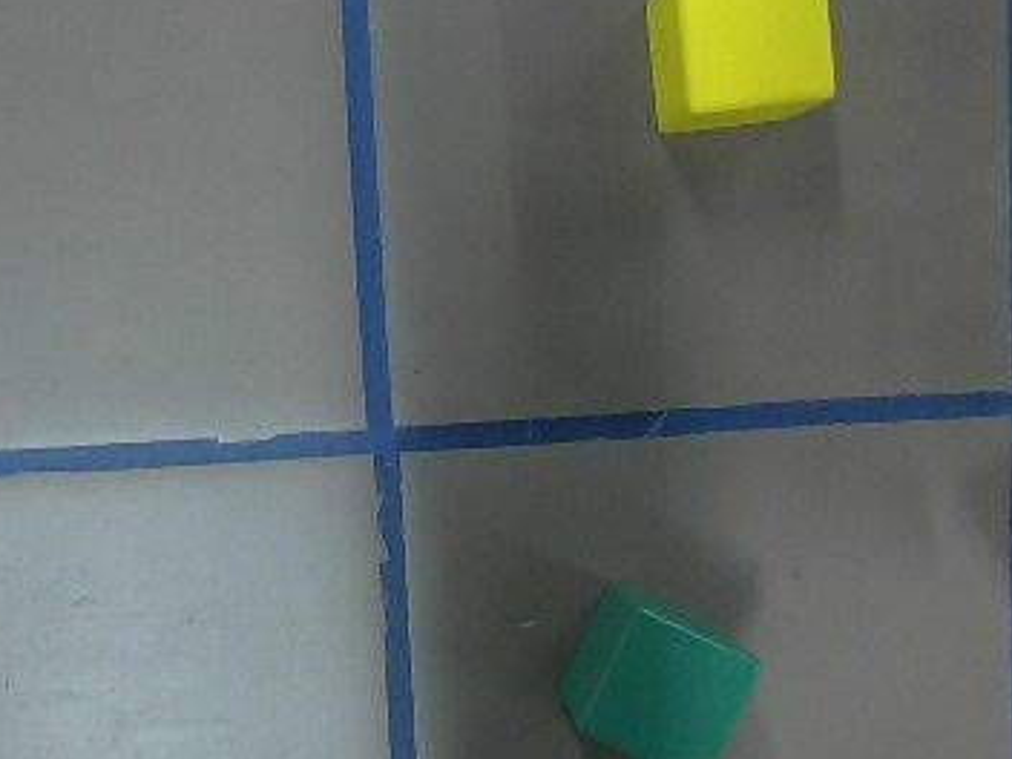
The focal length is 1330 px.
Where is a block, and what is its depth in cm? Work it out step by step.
Pixel: (740, 27)
Edges: (652, 49), (829, 32)
Apparent size = √((829 − 652)² + (49 − 32)²) = 178 px
Real size ≈ 5.9 cm
Depth = focal length × real size / apparent size = 1330 × 5.9 / 178 = 44.1 cm
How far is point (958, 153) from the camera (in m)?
0.493
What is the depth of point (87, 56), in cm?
49.3
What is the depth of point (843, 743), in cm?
51.4
